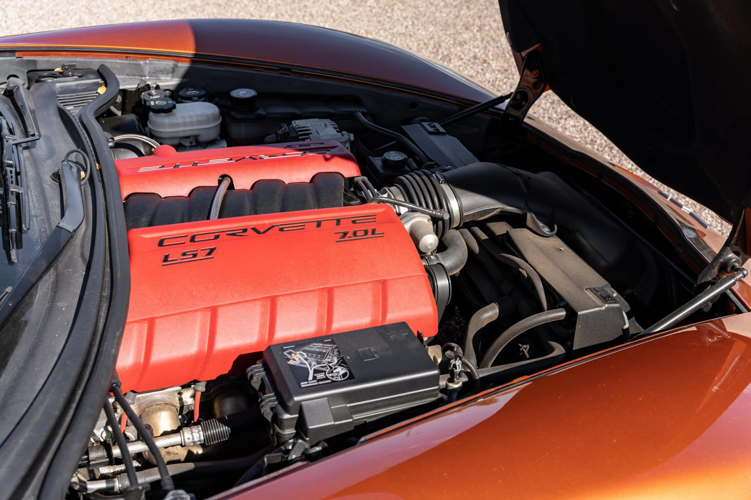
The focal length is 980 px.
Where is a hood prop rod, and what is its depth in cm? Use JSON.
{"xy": [698, 301], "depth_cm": 155.3}
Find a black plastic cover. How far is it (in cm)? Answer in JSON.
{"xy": [236, 200], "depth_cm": 171.4}
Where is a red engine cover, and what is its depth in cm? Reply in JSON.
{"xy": [264, 288], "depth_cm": 150.9}
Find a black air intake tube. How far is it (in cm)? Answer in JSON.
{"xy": [542, 203], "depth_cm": 179.9}
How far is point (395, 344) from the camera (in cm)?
147.5
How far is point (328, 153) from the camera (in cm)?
187.0
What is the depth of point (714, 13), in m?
1.435
